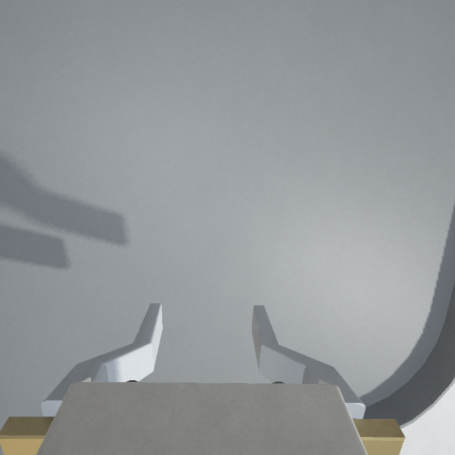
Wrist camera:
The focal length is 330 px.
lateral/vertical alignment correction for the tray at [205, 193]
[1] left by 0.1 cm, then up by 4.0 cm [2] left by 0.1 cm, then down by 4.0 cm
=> [1]
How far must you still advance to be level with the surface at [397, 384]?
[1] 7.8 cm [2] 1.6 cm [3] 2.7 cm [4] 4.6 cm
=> [1]
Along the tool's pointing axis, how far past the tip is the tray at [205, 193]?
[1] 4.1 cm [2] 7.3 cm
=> [1]
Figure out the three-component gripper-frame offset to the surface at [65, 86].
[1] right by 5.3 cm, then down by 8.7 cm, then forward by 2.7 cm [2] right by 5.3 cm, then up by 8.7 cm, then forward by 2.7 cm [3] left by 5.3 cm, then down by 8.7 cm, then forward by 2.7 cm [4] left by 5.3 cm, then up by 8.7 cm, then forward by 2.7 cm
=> [4]
